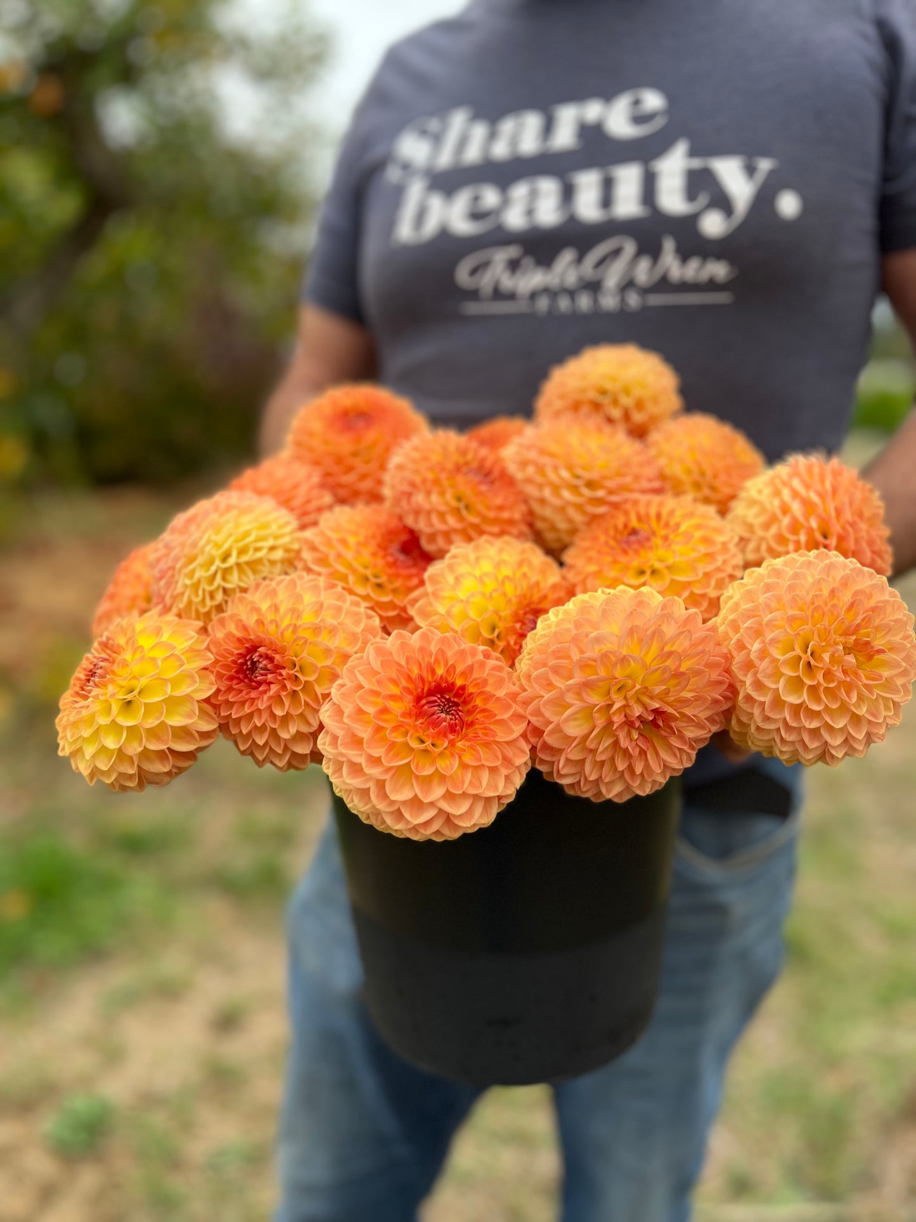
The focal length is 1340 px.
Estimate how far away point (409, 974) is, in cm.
86.8
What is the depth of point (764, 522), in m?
0.827
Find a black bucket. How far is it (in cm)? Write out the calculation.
Pixel: (516, 933)
Edge pixels: (366, 987), (669, 879)
Apparent size = sqrt((669 - 366)**2 + (987 - 879)**2) = 322 px
True size ~ 20.3 cm
Distance from the camera = focal length * true size / apparent size = 1340 * 20.3 / 322 = 84.5 cm
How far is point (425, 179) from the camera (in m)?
1.148
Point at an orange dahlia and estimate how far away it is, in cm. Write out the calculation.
Pixel: (620, 692)
Edge pixels: (542, 770), (699, 614)
Apparent size = sqrt((699 - 542)**2 + (770 - 614)**2) = 221 px
True size ~ 12.2 cm
Distance from the camera = focal length * true size / apparent size = 1340 * 12.2 / 221 = 74.0 cm
